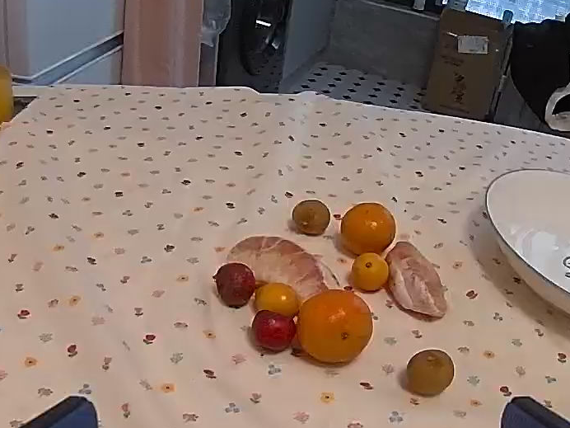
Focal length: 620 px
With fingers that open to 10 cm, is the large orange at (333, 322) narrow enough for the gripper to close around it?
Yes
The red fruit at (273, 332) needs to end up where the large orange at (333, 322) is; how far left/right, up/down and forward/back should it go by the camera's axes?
Right 3.4 cm, then up 0.7 cm, then back 0.9 cm
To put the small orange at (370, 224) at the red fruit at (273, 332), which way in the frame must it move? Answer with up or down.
Down
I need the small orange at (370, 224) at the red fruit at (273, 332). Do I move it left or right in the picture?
Left
